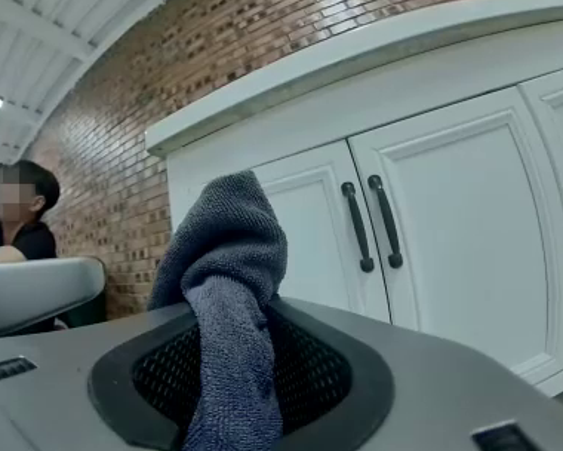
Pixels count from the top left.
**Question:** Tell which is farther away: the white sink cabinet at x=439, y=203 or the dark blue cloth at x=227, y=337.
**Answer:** In terms of distance to the camera, between the white sink cabinet at x=439, y=203 and the dark blue cloth at x=227, y=337 the larger belongs to the white sink cabinet.

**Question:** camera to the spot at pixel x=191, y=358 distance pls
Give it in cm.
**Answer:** The spot at pixel x=191, y=358 appears at a camera distance of 8.2 cm.

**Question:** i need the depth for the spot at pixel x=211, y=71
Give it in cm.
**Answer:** In this image, the depth of the spot at pixel x=211, y=71 is roughly 94.0 cm.

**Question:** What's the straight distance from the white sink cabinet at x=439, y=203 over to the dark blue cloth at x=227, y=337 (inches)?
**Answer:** The actual distance between the white sink cabinet at x=439, y=203 and the dark blue cloth at x=227, y=337 is close to 12.2 in.

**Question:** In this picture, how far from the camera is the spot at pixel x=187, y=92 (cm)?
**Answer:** Measured from the camera, the spot at pixel x=187, y=92 is 98.7 cm away.

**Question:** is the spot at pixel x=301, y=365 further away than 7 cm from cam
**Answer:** Yes

